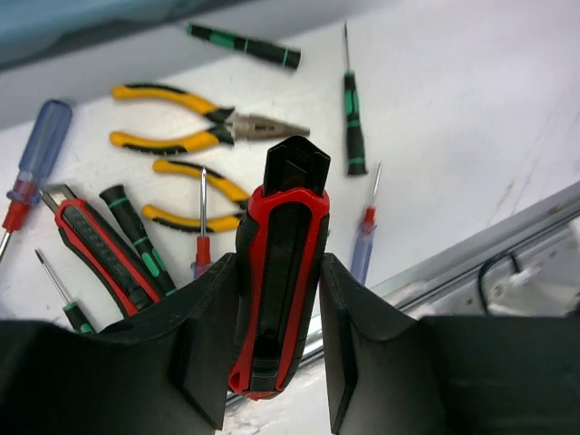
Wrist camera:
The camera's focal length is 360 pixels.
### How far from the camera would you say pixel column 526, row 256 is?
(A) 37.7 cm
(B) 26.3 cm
(A) 37.7 cm

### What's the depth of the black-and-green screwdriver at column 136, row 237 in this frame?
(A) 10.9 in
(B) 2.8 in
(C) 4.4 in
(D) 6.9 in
(A) 10.9 in

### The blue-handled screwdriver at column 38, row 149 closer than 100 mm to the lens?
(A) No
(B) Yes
(A) No

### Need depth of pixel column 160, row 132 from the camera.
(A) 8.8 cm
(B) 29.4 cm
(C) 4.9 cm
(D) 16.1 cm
(B) 29.4 cm

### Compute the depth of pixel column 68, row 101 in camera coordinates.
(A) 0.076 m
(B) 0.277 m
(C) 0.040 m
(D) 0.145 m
(B) 0.277 m

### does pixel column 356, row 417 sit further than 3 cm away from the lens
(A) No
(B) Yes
(B) Yes

